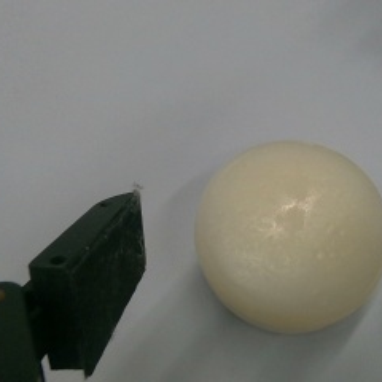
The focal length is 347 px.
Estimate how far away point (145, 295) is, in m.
0.133
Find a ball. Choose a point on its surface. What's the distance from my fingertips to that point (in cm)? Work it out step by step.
Where the fingertips would meet: at (269, 213), depth ≈ 11.4 cm
Ball: at (292, 236), depth ≈ 10.8 cm
Forward = object depth - fingertip depth = 10.8 - 11.4 = -0.6 cm
Right of the fingertips ≈ 0.6 cm
Down from the fingertips ≈ 0.7 cm
Straight-line distance = sqrt(forward^2 + right^2 + down^2) = sqrt((-0.6)^2 + 0.6^2 + 0.7^2) = 1.1 cm
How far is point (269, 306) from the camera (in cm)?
10.4
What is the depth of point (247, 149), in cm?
17.0
